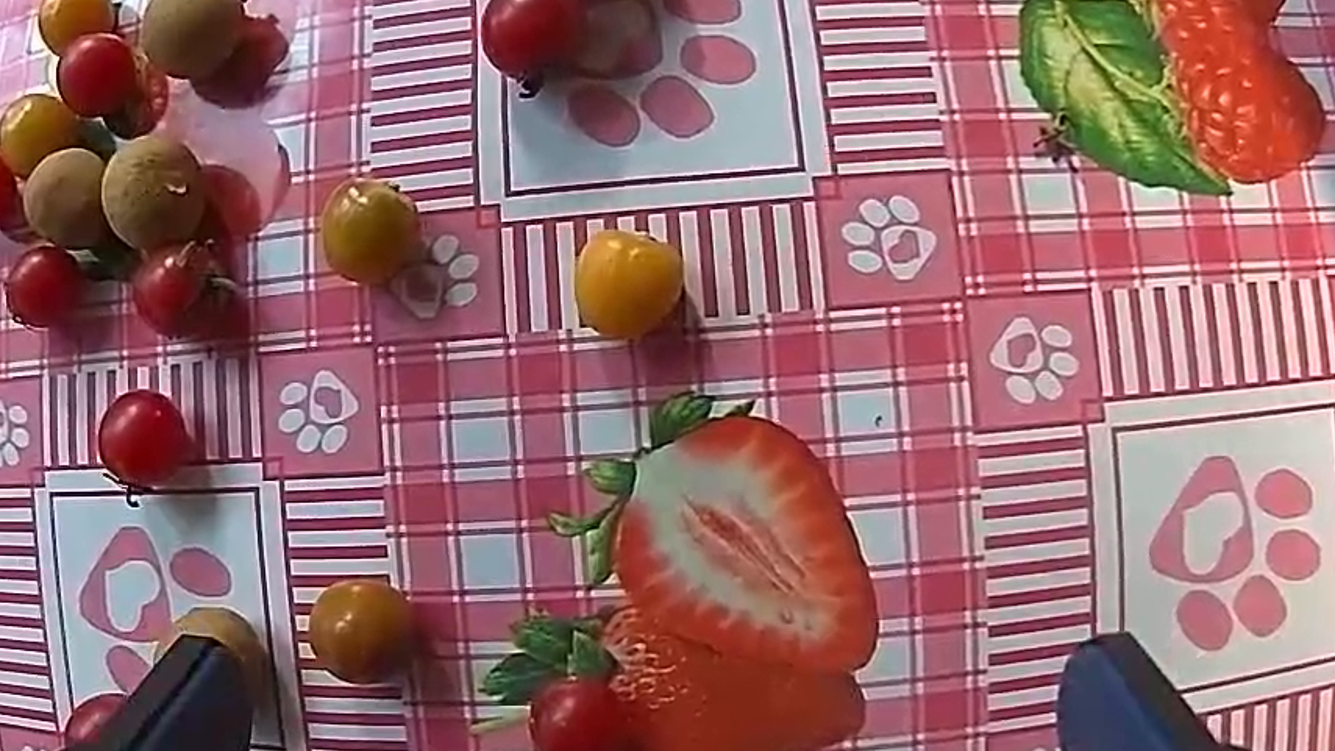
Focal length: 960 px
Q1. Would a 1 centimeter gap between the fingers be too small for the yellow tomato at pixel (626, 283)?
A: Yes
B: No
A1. A

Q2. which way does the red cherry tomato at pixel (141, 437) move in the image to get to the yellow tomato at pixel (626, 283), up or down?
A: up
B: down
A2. A

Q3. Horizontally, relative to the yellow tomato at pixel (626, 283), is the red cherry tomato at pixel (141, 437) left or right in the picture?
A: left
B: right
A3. A

